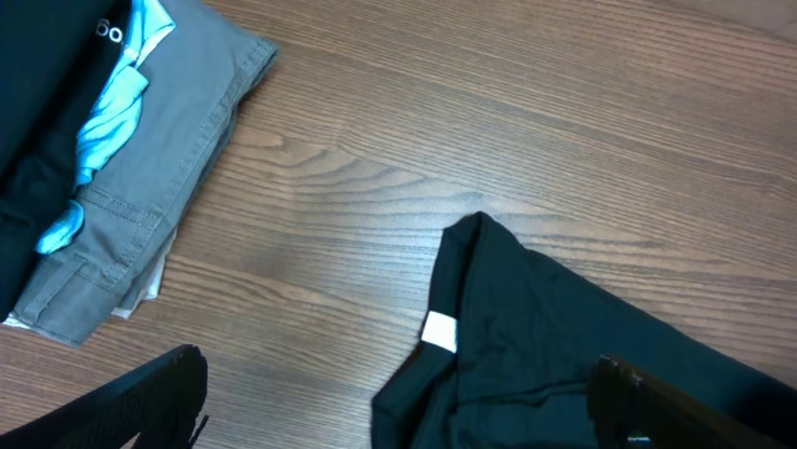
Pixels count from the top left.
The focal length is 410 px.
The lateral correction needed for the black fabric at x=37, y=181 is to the left.
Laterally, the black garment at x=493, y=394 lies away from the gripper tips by 8.2 cm right.
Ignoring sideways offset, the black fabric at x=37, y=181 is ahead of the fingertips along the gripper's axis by 15.6 cm.
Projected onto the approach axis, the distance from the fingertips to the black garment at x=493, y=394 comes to 18.1 cm.
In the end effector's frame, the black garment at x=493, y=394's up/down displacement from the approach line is 21.5 cm down.
